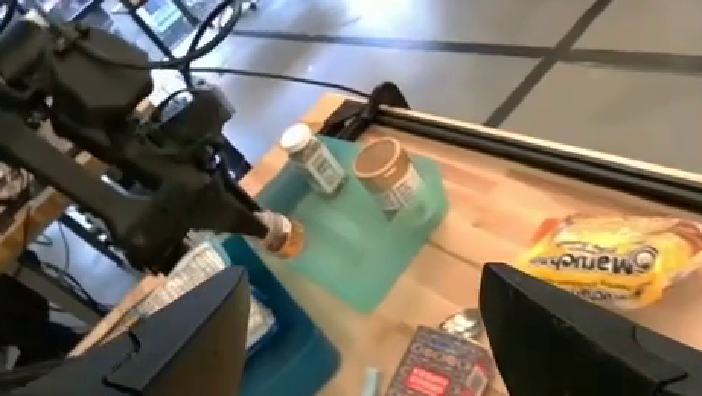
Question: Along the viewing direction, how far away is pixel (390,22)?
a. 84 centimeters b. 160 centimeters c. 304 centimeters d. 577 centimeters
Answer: c

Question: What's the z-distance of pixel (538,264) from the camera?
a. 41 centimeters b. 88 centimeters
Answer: a

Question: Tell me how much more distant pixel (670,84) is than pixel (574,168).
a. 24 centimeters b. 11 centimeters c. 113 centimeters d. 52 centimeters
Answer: c

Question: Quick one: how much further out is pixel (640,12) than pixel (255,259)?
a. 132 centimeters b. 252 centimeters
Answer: a

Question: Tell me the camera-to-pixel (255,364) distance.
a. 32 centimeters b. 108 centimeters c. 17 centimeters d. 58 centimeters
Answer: d

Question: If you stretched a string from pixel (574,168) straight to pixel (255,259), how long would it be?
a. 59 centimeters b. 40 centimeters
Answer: b

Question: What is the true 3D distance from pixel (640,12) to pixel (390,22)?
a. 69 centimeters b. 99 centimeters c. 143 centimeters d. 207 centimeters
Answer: c

